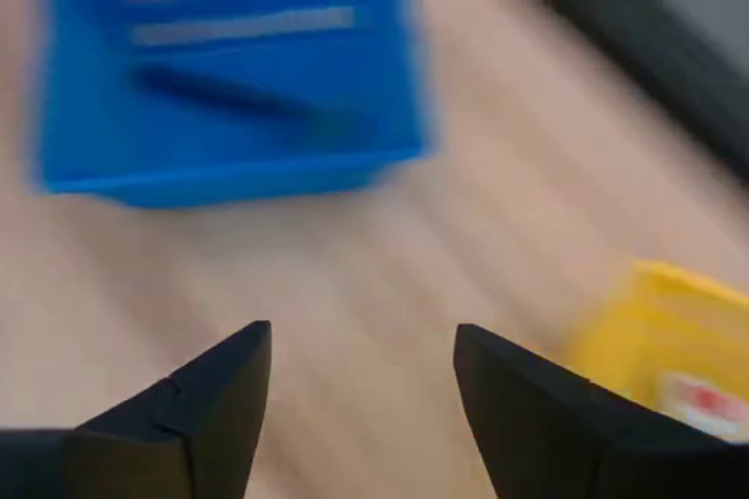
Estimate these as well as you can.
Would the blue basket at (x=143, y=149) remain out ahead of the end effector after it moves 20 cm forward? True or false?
False.
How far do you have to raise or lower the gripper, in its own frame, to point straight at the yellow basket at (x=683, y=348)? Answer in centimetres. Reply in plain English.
Move the gripper 4.7 cm down.
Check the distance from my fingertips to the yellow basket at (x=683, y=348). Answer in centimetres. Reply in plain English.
Approximately 16.2 cm.
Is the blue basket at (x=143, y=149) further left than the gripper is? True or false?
True.
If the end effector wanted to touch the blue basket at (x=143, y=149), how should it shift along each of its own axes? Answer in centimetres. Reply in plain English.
Go 10.6 cm left, 2.5 cm up and 14.5 cm forward.
